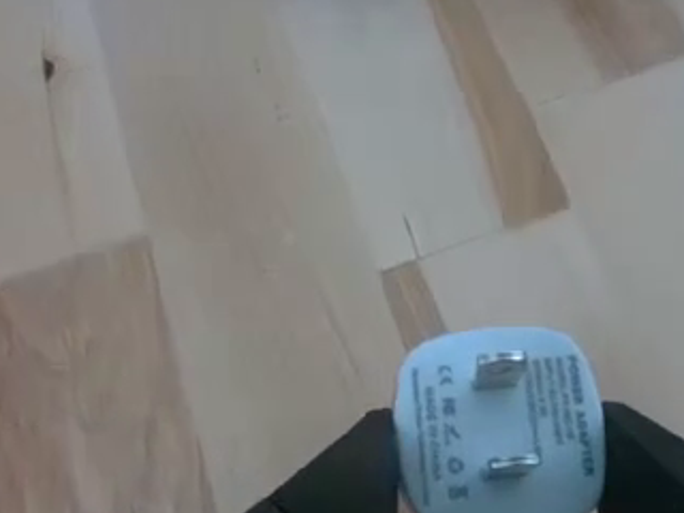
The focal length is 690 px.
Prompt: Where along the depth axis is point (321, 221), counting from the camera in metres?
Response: 0.152 m

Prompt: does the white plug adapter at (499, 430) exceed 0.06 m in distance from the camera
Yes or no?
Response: Yes

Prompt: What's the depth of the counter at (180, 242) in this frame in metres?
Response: 0.155 m

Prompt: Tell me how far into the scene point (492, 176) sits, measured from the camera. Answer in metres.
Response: 0.150 m

